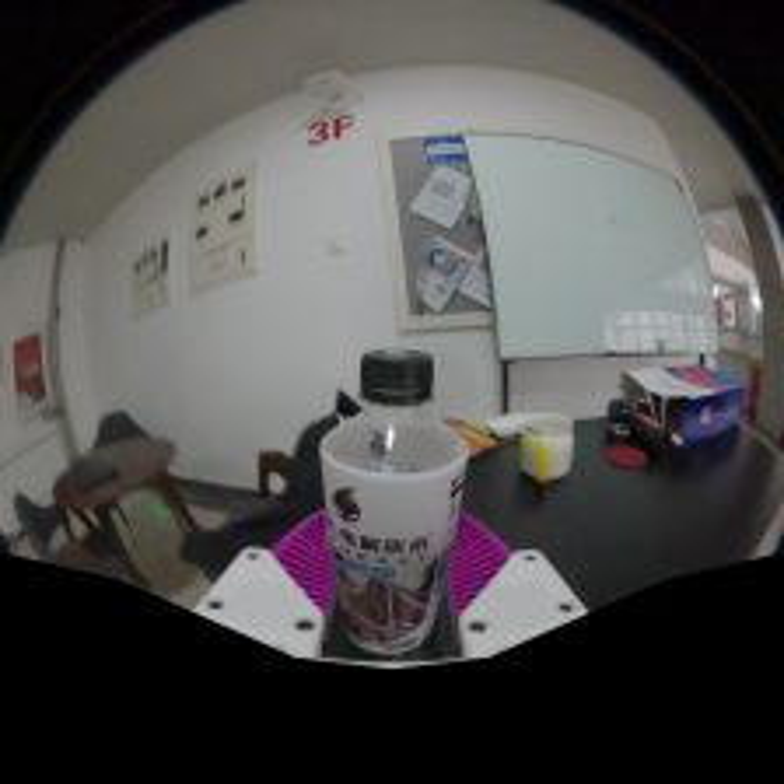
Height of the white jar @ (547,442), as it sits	8.4 centimetres
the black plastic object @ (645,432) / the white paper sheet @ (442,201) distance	124.3 centimetres
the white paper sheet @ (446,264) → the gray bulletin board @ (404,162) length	57.3 centimetres
